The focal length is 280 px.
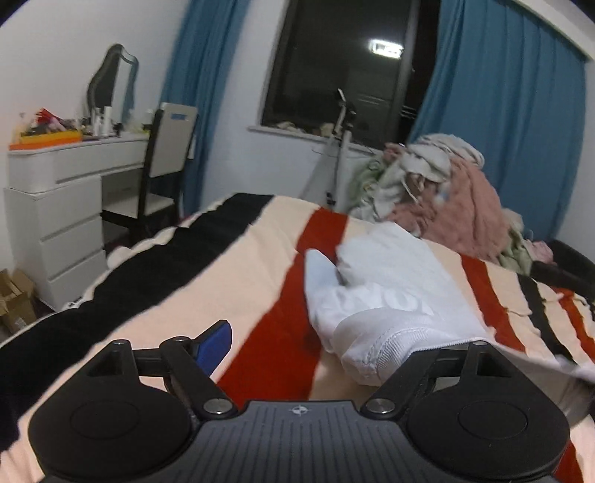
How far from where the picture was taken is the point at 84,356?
172mm

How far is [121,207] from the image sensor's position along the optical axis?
45.42 inches

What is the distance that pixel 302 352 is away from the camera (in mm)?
270

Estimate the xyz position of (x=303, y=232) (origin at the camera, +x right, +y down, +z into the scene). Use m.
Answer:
(0.007, -0.053, 0.539)

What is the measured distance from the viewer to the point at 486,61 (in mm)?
1115

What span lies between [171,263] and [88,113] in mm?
1315

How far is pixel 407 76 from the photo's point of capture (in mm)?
1442

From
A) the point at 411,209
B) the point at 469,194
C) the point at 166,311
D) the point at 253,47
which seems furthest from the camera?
the point at 253,47

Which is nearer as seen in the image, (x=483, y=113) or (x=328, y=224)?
(x=328, y=224)

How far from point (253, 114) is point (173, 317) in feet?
5.620

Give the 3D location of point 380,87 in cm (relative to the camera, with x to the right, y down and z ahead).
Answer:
(52.9, -113.5, 151.1)

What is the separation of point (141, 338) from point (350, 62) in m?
1.924

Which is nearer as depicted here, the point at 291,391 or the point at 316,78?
the point at 291,391

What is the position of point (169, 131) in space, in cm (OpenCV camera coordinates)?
(-58.5, -57.3, 104.5)

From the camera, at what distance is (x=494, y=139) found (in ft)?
4.355

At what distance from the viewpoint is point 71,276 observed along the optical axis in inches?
34.44

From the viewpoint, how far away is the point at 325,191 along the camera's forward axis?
1526 millimetres

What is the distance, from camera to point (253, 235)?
467mm

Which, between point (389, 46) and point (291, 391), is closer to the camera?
point (291, 391)

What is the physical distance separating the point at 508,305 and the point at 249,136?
5.609 feet

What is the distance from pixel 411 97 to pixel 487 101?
1.711 feet

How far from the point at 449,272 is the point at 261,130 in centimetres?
152.5

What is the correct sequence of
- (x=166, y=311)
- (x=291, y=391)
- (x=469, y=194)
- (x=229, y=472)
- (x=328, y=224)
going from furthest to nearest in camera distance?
(x=469, y=194), (x=328, y=224), (x=166, y=311), (x=291, y=391), (x=229, y=472)
